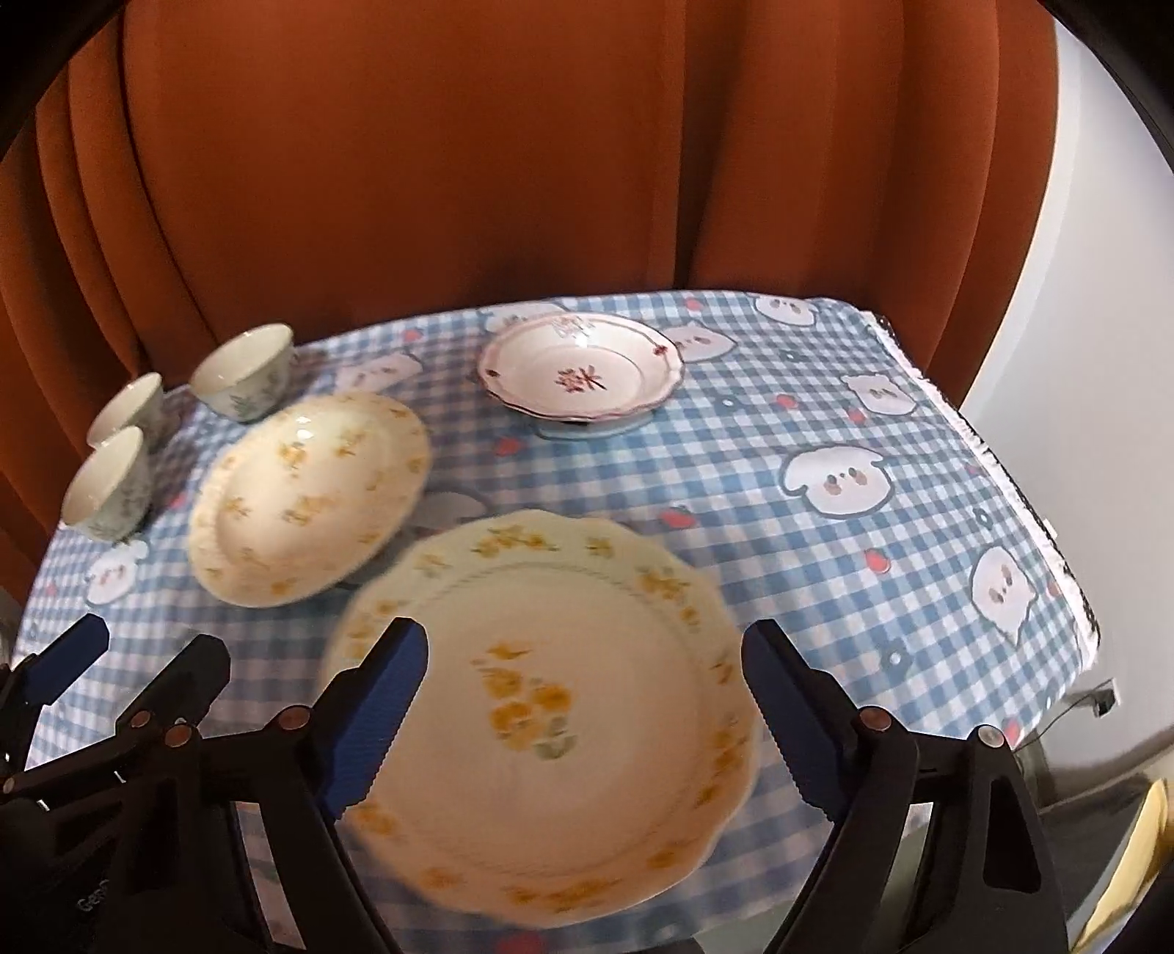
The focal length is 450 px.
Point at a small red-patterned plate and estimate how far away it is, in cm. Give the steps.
Position in the image: (569, 365)
Endpoints: (478, 367), (682, 367)
Size in pixels = 682 - 478 = 204 px
True size ≈ 17.5 cm
Distance = focal length * true size / size in pixels = 450 * 17.5 / 204 = 38.6 cm
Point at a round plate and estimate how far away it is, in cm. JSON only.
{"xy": [572, 756], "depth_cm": 19.8}
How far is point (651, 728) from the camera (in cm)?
20.5
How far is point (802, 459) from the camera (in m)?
0.345
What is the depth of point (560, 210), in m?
0.424
